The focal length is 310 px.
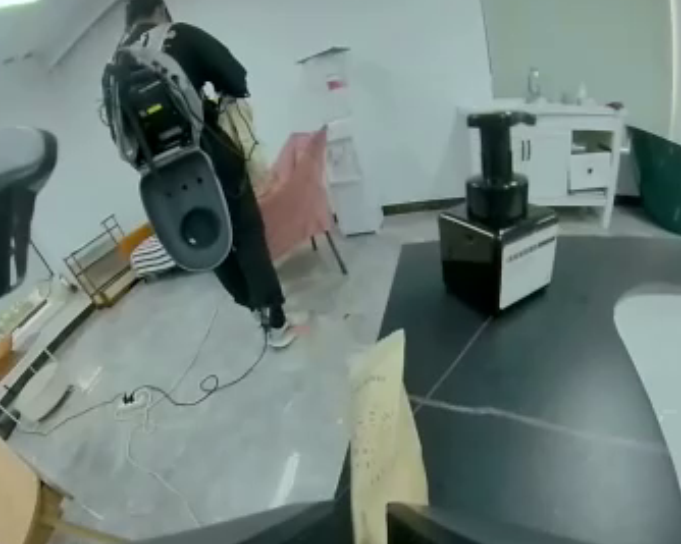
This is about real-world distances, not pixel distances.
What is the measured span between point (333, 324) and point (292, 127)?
1.91 meters

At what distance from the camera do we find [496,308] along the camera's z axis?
21.5 centimetres

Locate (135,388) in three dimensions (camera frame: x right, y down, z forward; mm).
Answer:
(-1264, 642, 1582)

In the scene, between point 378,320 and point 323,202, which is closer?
point 378,320

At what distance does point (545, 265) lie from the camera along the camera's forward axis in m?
0.22

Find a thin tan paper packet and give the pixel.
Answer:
[378,447]

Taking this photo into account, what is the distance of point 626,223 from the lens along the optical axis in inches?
71.01

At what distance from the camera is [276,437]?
1065mm

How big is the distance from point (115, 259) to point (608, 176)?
4.78 m

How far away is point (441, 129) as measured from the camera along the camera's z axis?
2.36 meters

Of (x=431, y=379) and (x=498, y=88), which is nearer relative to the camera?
(x=431, y=379)

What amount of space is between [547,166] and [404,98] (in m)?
1.18

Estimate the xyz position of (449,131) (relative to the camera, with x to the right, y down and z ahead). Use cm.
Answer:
(84.1, -115.0, 235.3)

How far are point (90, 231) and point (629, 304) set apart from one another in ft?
15.03

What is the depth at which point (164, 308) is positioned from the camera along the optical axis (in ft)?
7.96

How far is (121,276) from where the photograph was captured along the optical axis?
3.30m

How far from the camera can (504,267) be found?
201 mm

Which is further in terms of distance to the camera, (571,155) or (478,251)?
(571,155)

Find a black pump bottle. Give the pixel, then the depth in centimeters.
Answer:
(500,216), 20.3 centimeters
